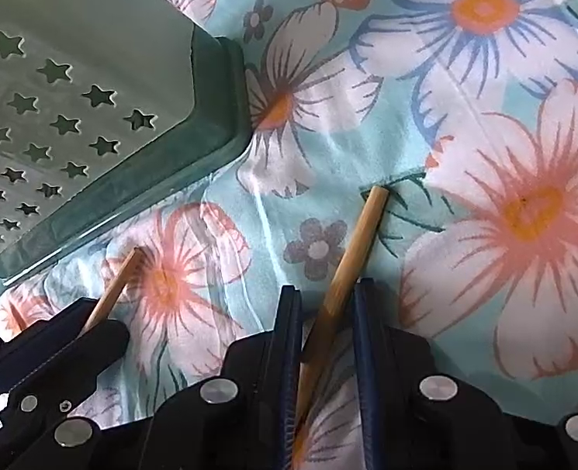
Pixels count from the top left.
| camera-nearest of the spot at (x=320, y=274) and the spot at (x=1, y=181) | the spot at (x=320, y=274) |
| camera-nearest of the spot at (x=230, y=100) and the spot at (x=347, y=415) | the spot at (x=347, y=415) |
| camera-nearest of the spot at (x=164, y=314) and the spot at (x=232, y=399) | the spot at (x=232, y=399) |
